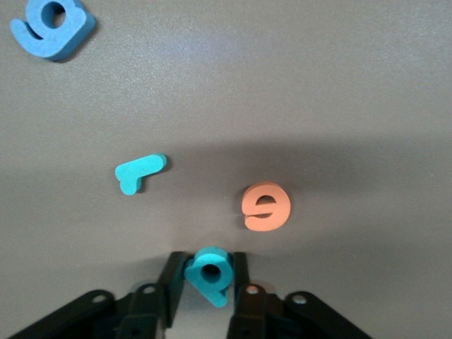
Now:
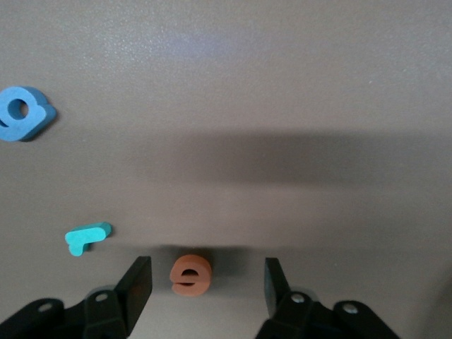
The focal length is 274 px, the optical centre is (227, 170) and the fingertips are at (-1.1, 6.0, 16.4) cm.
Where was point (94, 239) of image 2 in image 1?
[149, 171]
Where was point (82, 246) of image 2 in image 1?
[135, 182]
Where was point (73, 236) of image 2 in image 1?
[125, 169]
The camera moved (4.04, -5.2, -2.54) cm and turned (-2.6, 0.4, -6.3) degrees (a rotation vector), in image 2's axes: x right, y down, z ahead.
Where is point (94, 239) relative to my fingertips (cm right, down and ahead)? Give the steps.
Same point in image 1: (149, 171)
Lens distortion: small
Without the rotation = (149, 171) rotated by (2.6, -0.4, 6.3) degrees = (148, 150)
Parallax in y = 150 - 239 = -89 px
Pixels from centre = 150 - 170 = -20 px
Depth = (focal length * move down - pixels from centre * move ahead) / parallax = (274 * (-5.2) - (-20) * (-2.54)) / (-89) = (-1424.8 - 50.8) / (-89) = -1475.6 / (-89) = 16.6 cm
Right of the camera = (x - centre x) * depth / focal length = (94 - 227) * 16.6 / 274 = -8.1 cm
Down from the camera = (y - centre y) * depth / focal length = (239 - 170) * 16.6 / 274 = 4.2 cm
From the fingertips = (right, down, depth) - fingertips = (-8.1, 4.2, 16.6) - (-1.1, 6.0, 16.4) = (-7.0, -1.8, 0.2) cm
Between the fingers? no
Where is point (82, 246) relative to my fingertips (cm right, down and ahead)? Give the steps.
Same point in image 1: (135, 182)
Lens distortion: small
Without the rotation = (135, 182) rotated by (2.6, -0.4, 6.3) degrees = (133, 159)
Parallax in y = 159 - 246 = -87 px
Pixels from centre = 159 - 170 = -11 px
Depth = (focal length * move down - pixels from centre * move ahead) / parallax = (274 * (-5.2) - (-11) * (-2.54)) / (-87) = (-1424.8 - 27.94) / (-87) = -1452.74 / (-87) = 16.7 cm
Right of the camera: about -9.0 cm
Down from the camera: about 4.7 cm
From the fingertips = (right, down, depth) - fingertips = (-9.0, 4.7, 16.7) - (-1.1, 6.0, 16.4) = (-7.9, -1.3, 0.3) cm
Between the fingers? no
